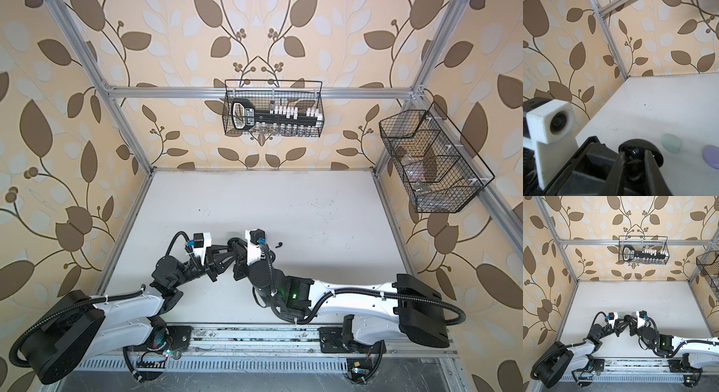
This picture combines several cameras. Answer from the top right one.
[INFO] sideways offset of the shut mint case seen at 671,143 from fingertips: 0.111 m to the right.
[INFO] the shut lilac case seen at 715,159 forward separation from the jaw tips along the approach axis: 0.107 m.
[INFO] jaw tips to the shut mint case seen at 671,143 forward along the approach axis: 0.167 m.
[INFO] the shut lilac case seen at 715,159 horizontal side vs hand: Right.
